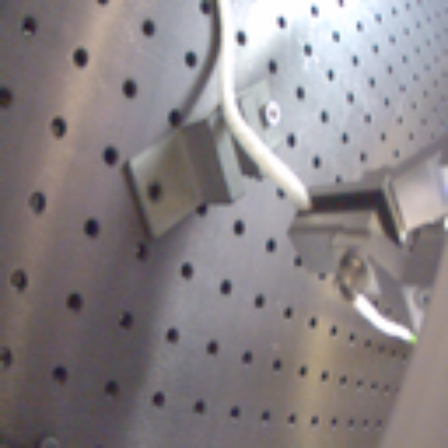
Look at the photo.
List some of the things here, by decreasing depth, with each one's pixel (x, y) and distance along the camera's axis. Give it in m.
- metal bracket: [201, 162]; 0.165 m
- white cable: [264, 159]; 0.134 m

